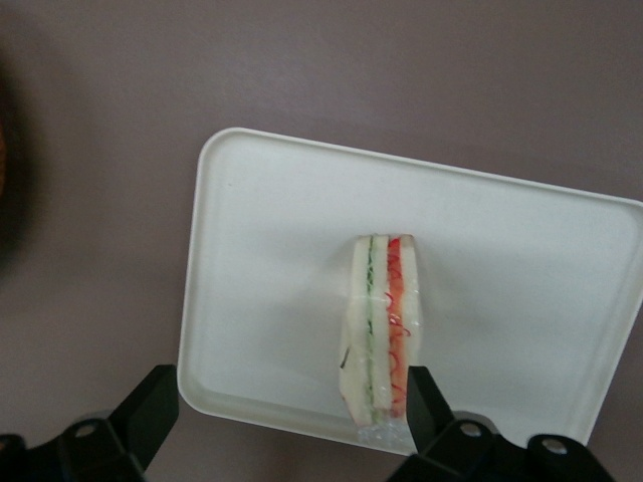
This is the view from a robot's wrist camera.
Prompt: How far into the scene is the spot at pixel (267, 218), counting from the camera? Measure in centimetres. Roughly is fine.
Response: roughly 34 centimetres

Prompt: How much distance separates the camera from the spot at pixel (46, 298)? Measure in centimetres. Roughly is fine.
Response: roughly 37 centimetres

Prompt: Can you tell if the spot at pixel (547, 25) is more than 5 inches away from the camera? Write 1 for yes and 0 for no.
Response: 1

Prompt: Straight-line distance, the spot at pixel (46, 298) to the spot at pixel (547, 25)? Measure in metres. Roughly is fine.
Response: roughly 0.49 metres

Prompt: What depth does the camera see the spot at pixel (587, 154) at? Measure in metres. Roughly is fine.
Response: roughly 0.31 metres

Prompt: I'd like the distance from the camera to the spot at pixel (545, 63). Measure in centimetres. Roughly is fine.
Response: roughly 30 centimetres

